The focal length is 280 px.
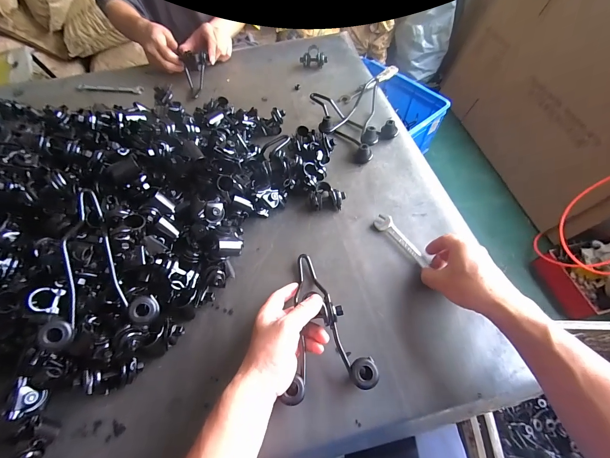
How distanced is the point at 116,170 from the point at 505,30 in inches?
72.15

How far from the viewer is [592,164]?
3.534ft

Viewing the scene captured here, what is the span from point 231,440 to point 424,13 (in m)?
2.036

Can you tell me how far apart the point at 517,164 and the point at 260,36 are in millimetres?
1643

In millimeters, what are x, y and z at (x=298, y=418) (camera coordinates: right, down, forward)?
(-8, 224, 331)

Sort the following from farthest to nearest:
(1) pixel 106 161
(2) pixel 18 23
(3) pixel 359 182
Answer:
(2) pixel 18 23 → (3) pixel 359 182 → (1) pixel 106 161

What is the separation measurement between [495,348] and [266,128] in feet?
1.778

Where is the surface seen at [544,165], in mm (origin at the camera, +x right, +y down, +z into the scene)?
(1100, -292, 1284)

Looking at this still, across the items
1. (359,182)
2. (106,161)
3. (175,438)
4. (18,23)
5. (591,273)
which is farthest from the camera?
(18,23)

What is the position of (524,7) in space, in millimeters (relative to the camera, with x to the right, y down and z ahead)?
(1009, -1015, 1283)

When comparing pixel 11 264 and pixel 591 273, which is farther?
pixel 591 273

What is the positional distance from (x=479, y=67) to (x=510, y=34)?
0.187 meters

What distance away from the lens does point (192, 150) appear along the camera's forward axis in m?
0.425

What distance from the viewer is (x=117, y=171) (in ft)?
1.251

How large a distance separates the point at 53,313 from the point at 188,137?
295 millimetres

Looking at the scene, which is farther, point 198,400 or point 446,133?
point 446,133

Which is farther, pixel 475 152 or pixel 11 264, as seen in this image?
pixel 475 152

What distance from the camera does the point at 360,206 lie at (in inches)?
19.44

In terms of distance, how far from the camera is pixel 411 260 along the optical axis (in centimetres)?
43.5

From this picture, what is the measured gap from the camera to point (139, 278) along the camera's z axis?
407 mm

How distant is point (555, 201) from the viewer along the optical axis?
1.256 meters

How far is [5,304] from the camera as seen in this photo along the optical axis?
0.352m

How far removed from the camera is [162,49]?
677 millimetres
